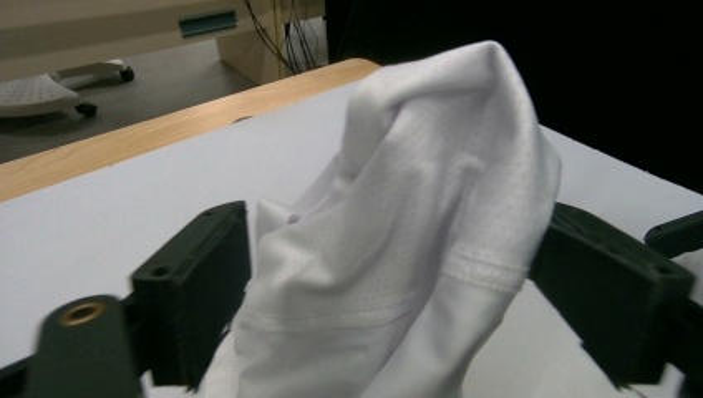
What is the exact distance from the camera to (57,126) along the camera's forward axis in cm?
144.6

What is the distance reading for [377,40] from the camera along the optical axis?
1.43 meters

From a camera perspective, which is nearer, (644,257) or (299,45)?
(644,257)

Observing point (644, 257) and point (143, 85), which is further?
point (143, 85)

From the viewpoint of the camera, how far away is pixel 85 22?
1102 millimetres

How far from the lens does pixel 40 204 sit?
28.4 centimetres

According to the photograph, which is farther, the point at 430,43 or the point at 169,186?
the point at 430,43

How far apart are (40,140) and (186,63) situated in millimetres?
821

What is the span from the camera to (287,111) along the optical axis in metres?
0.41

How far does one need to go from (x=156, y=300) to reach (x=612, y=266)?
8.5 centimetres

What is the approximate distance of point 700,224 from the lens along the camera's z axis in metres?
0.22

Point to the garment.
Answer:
[415,249]

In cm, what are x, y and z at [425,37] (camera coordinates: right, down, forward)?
(27.0, -59.6, 132.0)

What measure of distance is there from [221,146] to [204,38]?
4.046ft

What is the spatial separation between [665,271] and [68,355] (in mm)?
98

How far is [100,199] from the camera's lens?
11.47 inches

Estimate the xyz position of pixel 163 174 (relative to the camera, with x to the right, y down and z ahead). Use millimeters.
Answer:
(-168, -21, 318)

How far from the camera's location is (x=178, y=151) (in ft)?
1.13
